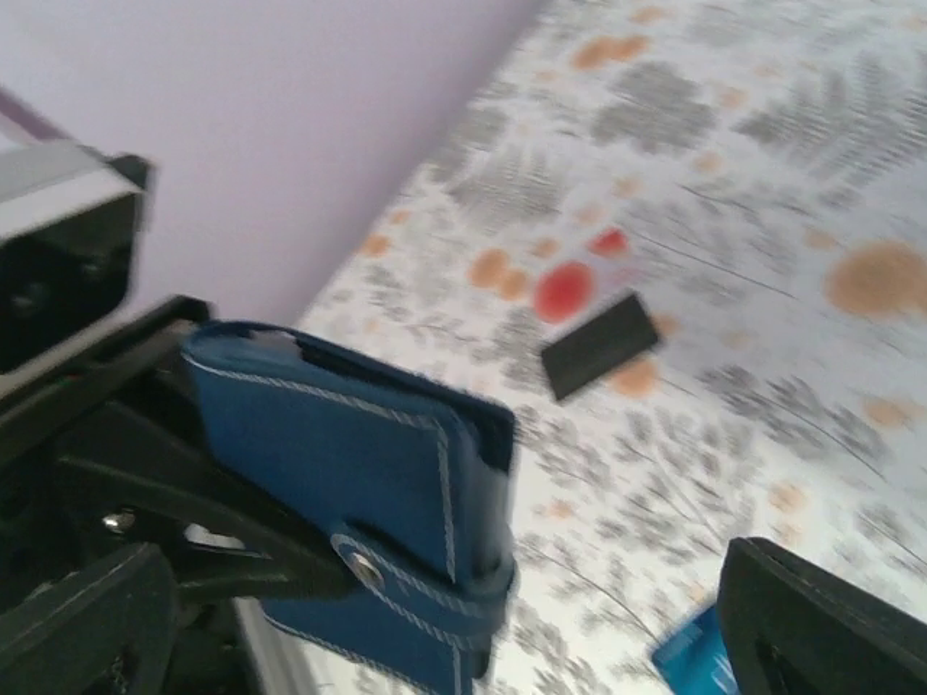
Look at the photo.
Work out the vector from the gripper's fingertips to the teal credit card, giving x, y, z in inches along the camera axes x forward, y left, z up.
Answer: [8.5, -4.9, -4.8]
